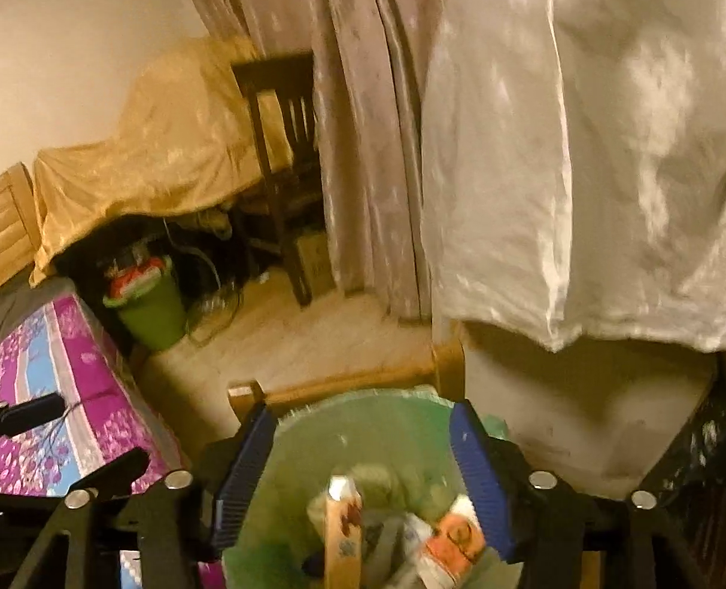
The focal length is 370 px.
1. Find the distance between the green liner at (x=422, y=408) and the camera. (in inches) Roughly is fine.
Looking through the camera, the green liner at (x=422, y=408) is about 13 inches away.
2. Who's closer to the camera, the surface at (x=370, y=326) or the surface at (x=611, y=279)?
When the surface at (x=370, y=326) and the surface at (x=611, y=279) are compared by distance to the camera, the closer is the surface at (x=611, y=279).
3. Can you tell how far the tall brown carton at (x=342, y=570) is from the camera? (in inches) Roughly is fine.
The tall brown carton at (x=342, y=570) is at a depth of 10 inches.
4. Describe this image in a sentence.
A gripper is held over a green-lined bin with some packaging in it, in a room with a patterned bed, a dark wooden chair, curtains and a yellow cloth draped over something.
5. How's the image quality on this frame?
It's a bit soft and grainy, with warm, dim indoor lighting.
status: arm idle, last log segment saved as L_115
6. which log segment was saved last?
L_115
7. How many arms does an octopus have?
Eight
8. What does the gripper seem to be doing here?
It looks to be reaching into or over a bin to pick up or drop an item.
